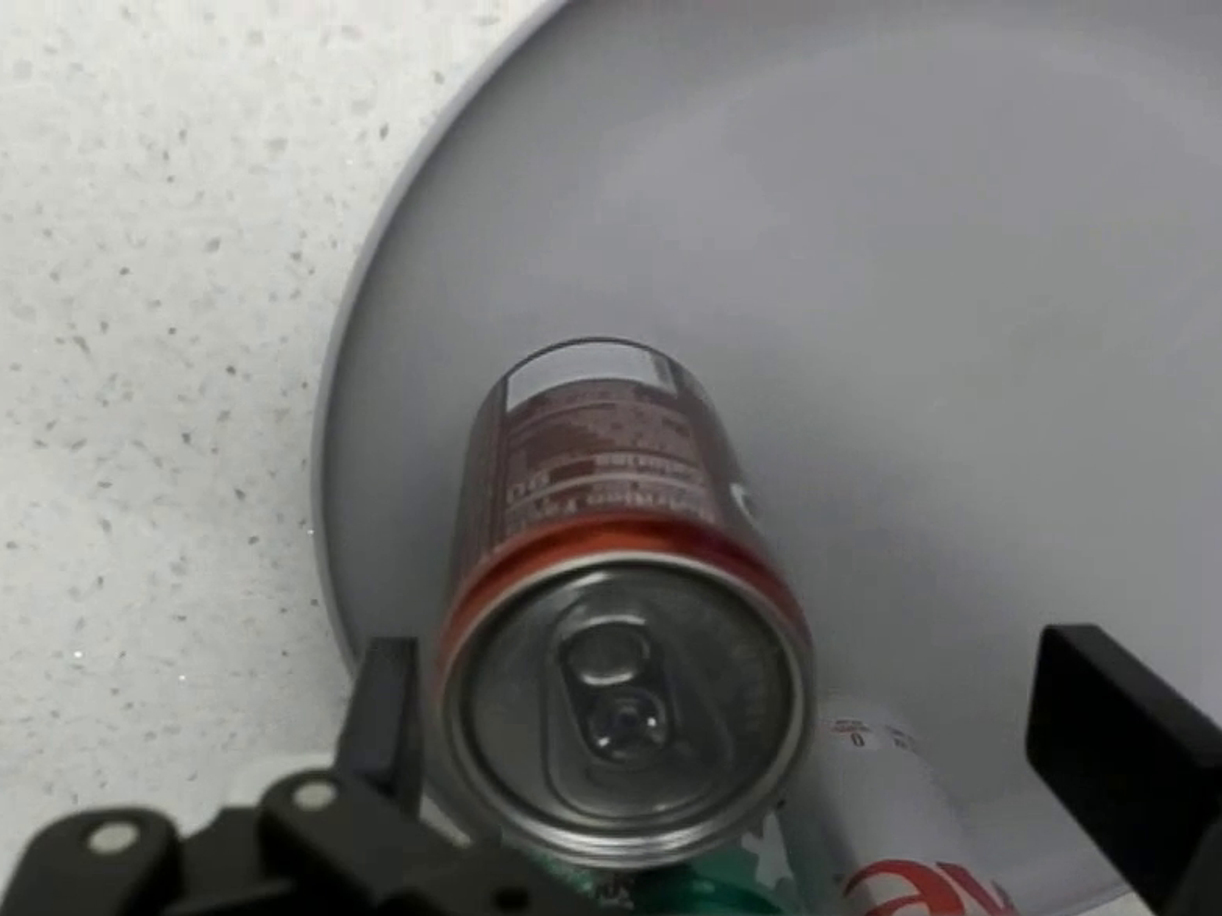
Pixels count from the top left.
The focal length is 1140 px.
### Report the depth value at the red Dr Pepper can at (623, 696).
approximately 164 millimeters

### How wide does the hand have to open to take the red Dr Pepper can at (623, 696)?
approximately 50 millimeters

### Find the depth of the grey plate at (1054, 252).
approximately 239 millimeters

